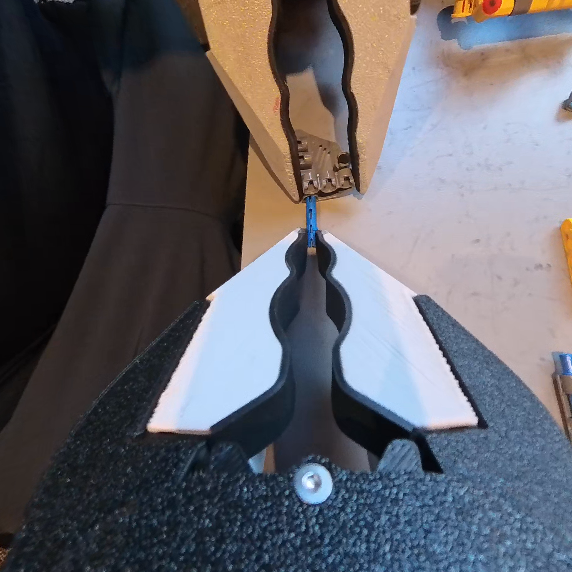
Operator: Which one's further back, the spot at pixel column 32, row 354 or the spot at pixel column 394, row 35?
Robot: The spot at pixel column 32, row 354
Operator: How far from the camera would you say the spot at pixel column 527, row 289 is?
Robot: 140 mm
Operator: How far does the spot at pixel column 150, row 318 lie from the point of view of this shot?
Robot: 240 mm
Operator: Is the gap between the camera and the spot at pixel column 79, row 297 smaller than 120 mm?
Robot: No
